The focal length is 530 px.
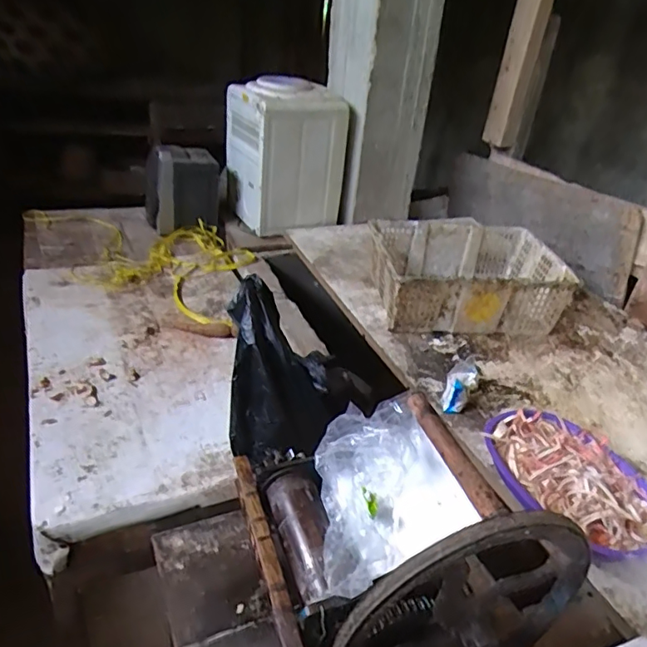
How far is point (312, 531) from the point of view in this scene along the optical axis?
53.5 centimetres

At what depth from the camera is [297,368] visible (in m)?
0.911

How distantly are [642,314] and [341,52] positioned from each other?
3.890ft

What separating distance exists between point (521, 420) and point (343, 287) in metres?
0.666

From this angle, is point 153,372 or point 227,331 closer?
point 153,372

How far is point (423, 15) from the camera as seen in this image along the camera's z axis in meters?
1.552

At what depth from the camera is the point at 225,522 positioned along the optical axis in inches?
31.99

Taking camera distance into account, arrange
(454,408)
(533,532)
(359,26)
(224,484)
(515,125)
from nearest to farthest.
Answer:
(533,532) < (224,484) < (454,408) < (359,26) < (515,125)

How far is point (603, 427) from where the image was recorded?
108.0 cm

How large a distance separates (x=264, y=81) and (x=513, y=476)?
138.3 centimetres

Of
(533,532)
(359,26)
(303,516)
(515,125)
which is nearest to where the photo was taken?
(533,532)

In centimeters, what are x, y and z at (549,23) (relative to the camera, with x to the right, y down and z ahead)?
(73.1, -97.1, 171.7)

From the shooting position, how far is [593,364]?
126.6cm

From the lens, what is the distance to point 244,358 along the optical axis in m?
0.881

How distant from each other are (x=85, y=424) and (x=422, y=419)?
71.6cm

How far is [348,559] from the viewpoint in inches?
20.04

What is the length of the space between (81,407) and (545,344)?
1.066 meters

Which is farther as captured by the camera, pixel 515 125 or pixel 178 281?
pixel 515 125

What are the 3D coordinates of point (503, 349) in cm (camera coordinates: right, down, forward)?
(43.4, 6.3, 127.9)

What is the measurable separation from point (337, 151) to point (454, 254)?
496mm

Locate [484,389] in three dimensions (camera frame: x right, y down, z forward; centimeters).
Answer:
(34.2, 14.0, 112.6)

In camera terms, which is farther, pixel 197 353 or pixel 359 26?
pixel 359 26

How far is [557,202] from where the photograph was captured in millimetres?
1664
